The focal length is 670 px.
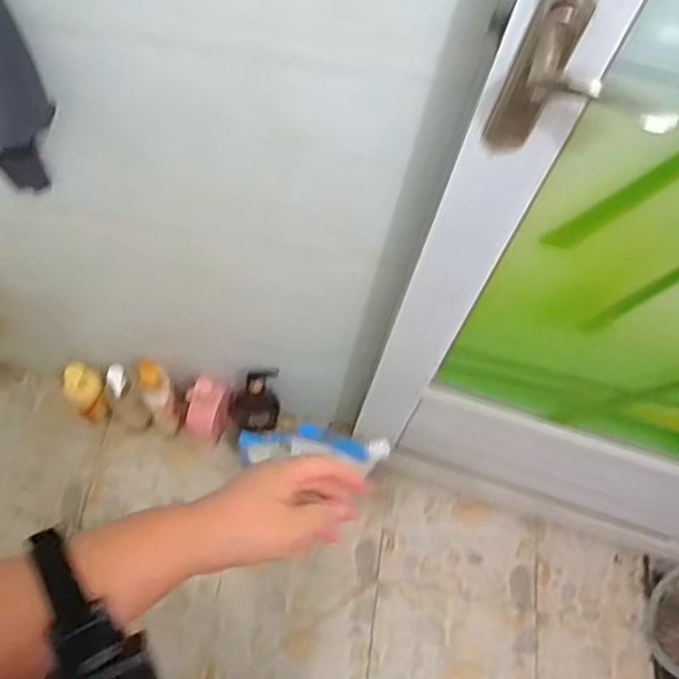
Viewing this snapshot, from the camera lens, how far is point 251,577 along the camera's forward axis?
4.152ft

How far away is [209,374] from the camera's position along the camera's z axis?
4.246 feet

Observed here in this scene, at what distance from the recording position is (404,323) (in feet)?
3.004

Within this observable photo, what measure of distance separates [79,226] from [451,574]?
0.954 metres

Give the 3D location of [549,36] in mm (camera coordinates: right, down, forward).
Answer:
(152, -224, 522)

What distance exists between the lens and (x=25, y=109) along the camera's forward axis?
67.3 centimetres

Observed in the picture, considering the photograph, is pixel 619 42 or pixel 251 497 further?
pixel 619 42

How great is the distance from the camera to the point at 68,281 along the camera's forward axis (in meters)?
1.166

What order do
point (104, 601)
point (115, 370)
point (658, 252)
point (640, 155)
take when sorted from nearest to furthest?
point (104, 601)
point (640, 155)
point (658, 252)
point (115, 370)

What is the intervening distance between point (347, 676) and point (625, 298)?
33.46 inches

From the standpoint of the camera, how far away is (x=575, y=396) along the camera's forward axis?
0.977 m

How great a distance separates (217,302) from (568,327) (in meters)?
0.585

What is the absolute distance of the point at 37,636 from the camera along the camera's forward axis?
0.332 meters

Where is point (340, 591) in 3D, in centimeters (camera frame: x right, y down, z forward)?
(-0.3, 48.9, 128.7)

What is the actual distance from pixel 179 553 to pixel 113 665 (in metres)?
0.076

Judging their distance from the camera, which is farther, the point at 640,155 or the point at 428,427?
the point at 428,427

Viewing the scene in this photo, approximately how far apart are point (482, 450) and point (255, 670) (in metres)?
0.616

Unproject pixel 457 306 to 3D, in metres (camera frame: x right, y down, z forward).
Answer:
(0.142, -0.039, 0.851)

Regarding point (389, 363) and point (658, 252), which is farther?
point (389, 363)

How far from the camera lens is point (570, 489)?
1.360 m

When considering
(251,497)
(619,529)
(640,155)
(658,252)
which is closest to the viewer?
(251,497)

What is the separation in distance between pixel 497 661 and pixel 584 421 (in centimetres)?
55.0

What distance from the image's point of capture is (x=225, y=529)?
401mm
